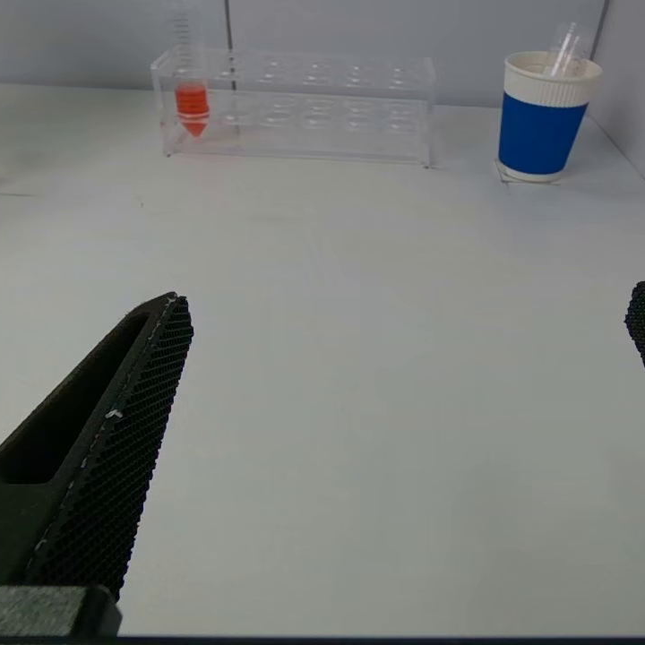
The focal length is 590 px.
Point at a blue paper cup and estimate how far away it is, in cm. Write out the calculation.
Pixel: (545, 101)
Edge pixels: (502, 113), (581, 120)
Size in pixels = sqrt((581 - 502)^2 + (120 - 113)^2) = 79 px
True size: about 6.3 cm
Depth = focal length * true size / size in pixels = 590 * 6.3 / 79 = 47.1 cm
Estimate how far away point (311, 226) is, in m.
0.428
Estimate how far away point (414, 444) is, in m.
0.273
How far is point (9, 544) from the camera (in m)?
0.068
